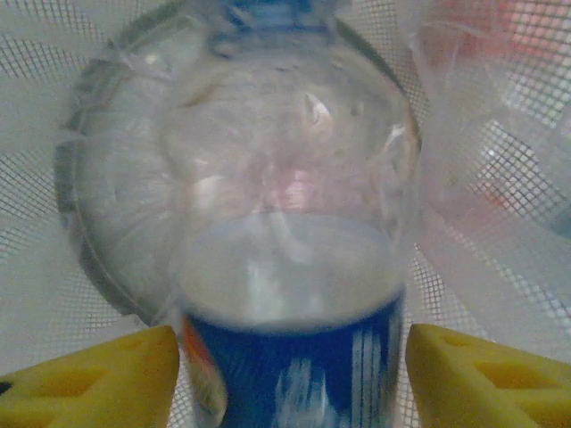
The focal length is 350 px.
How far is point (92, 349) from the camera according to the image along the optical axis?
79 mm

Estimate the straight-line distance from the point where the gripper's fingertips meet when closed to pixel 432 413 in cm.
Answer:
3.6

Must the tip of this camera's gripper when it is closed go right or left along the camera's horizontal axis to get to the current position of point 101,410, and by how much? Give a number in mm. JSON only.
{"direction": "left", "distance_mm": 33}

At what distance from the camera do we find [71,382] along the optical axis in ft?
0.234

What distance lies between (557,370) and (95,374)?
0.296ft

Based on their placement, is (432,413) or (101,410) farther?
(432,413)

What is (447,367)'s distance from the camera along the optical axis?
0.072 m

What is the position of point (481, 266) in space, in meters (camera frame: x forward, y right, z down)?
(0.228, 0.128, 0.034)

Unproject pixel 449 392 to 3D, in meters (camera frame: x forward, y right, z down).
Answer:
(0.071, 0.033, 0.037)

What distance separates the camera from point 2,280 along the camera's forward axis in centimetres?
22.2

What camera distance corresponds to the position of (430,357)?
79 mm

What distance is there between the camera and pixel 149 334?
84 millimetres

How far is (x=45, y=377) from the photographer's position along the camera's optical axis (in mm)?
67

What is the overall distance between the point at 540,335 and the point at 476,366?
0.213 metres

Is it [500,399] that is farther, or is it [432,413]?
[432,413]

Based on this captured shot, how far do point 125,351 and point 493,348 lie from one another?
0.263 feet

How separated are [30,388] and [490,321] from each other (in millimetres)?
248

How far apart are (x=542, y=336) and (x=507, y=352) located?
205mm

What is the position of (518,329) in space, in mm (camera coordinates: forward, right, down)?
(229, 154, 77)

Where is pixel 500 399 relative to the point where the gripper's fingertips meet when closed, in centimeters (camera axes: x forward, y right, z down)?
(-3.6, 3.4, -0.4)

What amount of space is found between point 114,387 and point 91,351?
0.017 metres

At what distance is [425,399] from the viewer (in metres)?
0.083

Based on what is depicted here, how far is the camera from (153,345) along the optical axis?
81 millimetres
